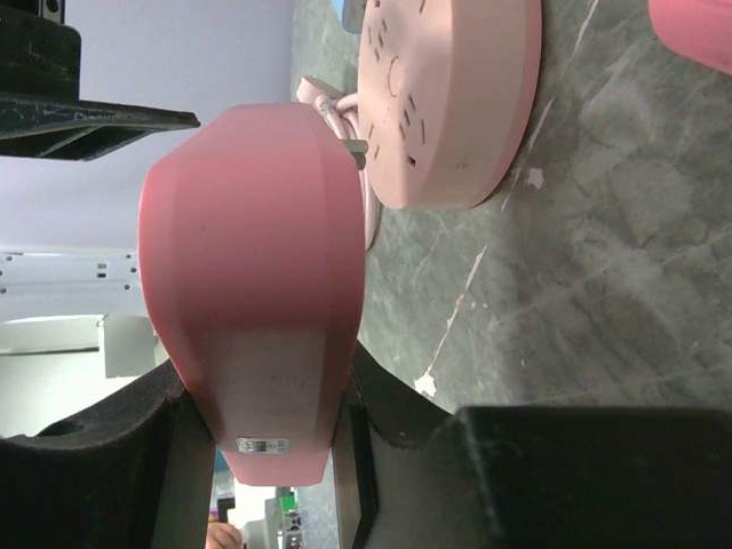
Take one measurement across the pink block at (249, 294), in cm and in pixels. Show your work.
True size ≈ 3.3 cm
Edges: (144, 294), (363, 294)
Apparent size = 363 - 144 = 219 px
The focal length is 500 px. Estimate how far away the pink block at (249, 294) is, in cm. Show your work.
Distance = focal length * true size / apparent size = 500 * 3.3 / 219 = 7.5 cm
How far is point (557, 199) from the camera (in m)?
0.143
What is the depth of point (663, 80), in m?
0.106
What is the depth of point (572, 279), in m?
0.138
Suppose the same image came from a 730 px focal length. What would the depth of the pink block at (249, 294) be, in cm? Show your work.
Distance = focal length * true size / apparent size = 730 * 3.3 / 219 = 11.0 cm
